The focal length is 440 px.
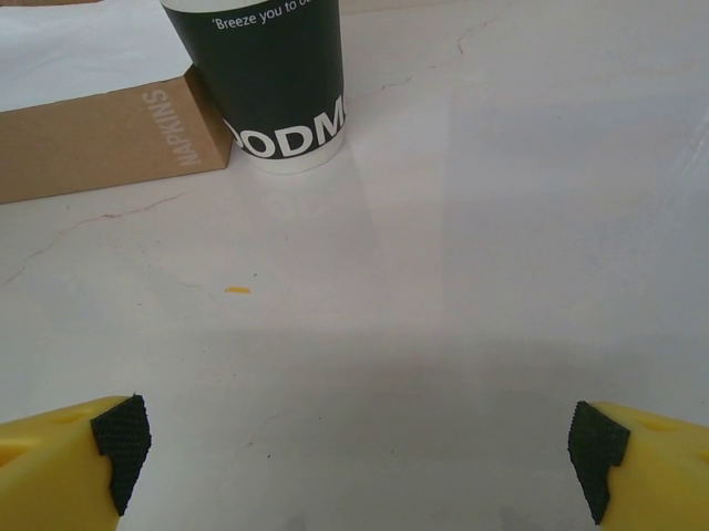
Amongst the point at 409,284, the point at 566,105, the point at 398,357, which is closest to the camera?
the point at 398,357

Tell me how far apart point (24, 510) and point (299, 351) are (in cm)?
11.6

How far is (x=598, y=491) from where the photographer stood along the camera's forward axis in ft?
0.28

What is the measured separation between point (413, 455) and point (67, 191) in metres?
0.25

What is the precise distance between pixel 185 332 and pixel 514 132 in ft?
0.65

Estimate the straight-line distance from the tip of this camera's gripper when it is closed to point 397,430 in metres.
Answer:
0.06

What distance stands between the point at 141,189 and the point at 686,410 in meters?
0.28

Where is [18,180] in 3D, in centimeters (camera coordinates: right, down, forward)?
(-19.6, -5.0, 25.3)

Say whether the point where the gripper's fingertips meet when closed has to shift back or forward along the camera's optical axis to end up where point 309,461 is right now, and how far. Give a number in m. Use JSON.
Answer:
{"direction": "forward", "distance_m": 0.055}

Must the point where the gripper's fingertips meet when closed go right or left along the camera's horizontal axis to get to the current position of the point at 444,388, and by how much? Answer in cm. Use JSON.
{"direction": "right", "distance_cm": 3.2}

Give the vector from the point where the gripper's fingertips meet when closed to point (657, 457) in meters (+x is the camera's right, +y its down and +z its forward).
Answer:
(0.047, -0.003, -0.026)

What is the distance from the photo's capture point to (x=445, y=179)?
0.22m

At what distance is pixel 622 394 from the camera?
0.15 m

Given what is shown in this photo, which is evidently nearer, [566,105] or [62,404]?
[62,404]

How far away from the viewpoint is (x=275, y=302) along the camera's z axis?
192mm

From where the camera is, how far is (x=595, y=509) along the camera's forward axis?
3.35 inches

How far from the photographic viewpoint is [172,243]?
0.22 m

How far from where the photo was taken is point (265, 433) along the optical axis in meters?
0.16

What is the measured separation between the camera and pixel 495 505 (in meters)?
0.13

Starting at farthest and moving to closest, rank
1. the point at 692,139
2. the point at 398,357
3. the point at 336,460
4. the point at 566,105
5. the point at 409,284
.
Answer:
the point at 566,105, the point at 692,139, the point at 409,284, the point at 398,357, the point at 336,460

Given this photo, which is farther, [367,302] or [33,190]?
[33,190]

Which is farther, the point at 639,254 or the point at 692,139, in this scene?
the point at 692,139

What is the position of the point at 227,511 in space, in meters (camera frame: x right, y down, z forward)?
(-0.041, 0.081, 0.142)

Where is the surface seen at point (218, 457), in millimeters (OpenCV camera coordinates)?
(-47, 68, 153)

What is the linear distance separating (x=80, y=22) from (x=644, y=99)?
1.245ft

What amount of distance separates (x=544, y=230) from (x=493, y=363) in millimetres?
71

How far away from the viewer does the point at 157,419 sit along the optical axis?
6.50 inches
